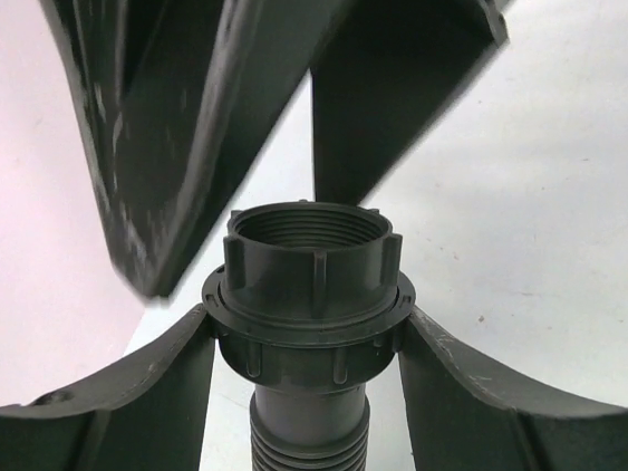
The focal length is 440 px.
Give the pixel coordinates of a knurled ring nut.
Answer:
[311, 262]

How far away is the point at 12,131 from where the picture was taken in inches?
18.65

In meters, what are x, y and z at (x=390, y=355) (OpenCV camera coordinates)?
(0.024, 0.038, 0.135)

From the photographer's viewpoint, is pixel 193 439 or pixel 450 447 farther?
pixel 193 439

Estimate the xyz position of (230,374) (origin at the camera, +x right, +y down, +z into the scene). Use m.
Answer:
(-0.087, 0.144, 0.448)

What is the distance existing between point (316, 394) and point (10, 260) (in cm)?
49.6

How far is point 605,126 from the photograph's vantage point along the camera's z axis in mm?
330

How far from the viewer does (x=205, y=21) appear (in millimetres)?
71

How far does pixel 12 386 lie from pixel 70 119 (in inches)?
12.60

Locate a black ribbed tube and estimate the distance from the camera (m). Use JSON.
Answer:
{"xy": [311, 450], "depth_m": 0.140}

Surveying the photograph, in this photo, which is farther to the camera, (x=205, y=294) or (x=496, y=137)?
(x=496, y=137)

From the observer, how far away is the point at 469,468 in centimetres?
7.8

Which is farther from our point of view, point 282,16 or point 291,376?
point 291,376

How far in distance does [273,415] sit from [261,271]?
51 millimetres

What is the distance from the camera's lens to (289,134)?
0.579 m

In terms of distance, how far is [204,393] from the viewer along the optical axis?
0.123 meters

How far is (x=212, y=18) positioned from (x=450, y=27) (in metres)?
0.102

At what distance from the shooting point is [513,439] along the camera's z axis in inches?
2.40

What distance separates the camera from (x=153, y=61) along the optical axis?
7.8cm
